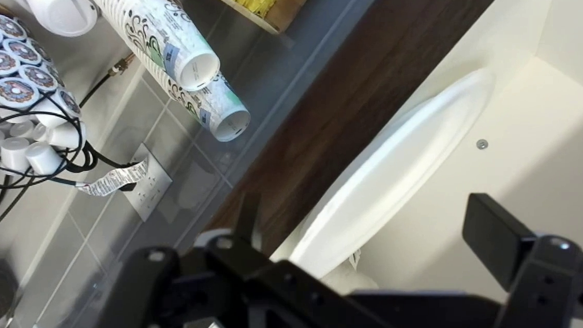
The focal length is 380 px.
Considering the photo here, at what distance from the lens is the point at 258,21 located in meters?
0.533

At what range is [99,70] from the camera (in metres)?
0.840

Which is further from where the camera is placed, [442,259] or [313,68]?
[313,68]

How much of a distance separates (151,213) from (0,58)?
37.9 cm

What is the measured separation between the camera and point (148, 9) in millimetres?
472

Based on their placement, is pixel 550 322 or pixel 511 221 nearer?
pixel 550 322

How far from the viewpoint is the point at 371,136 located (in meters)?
0.234

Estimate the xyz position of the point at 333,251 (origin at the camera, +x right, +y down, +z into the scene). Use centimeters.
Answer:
(3.1, 6.4, 27.7)

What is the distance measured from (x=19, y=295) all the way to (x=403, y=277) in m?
1.044

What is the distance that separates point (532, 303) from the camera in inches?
3.26

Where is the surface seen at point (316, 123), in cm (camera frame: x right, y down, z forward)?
(1.6, -2.7, 25.1)

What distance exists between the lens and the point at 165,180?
76.9cm

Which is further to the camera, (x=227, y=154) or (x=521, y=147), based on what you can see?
(x=227, y=154)

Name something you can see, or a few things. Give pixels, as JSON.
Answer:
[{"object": "plate", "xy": [394, 176]}]

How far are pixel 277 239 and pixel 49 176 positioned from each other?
51.0cm

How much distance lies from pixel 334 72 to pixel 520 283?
17.8cm

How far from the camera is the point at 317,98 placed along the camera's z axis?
25.0cm

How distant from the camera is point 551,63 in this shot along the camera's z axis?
1.437 ft
